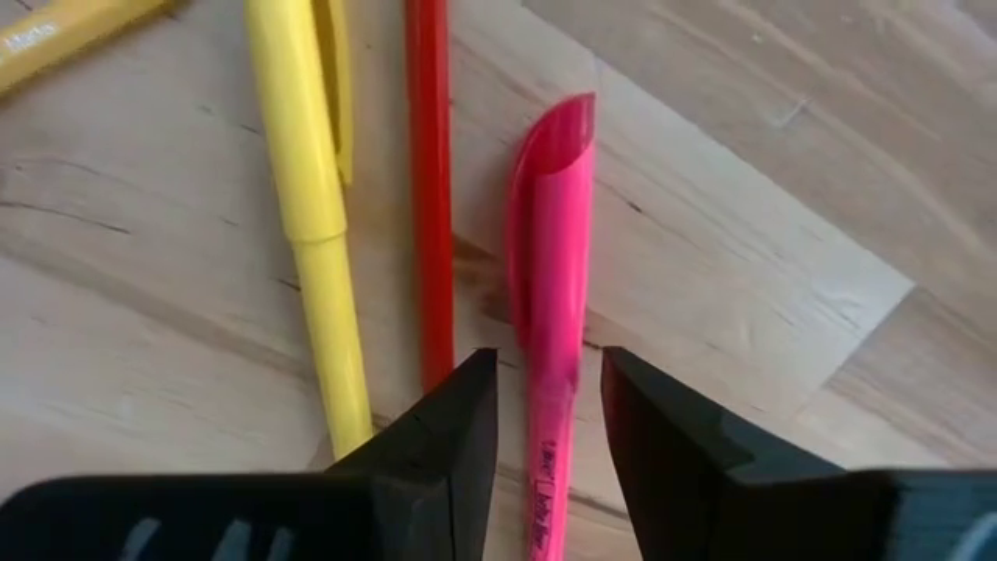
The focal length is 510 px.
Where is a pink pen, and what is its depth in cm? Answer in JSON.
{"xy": [552, 176], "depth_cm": 9.6}
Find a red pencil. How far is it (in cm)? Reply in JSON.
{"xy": [427, 33], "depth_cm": 9.0}
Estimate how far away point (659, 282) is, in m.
0.113
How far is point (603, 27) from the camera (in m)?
0.093
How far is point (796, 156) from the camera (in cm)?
10.5
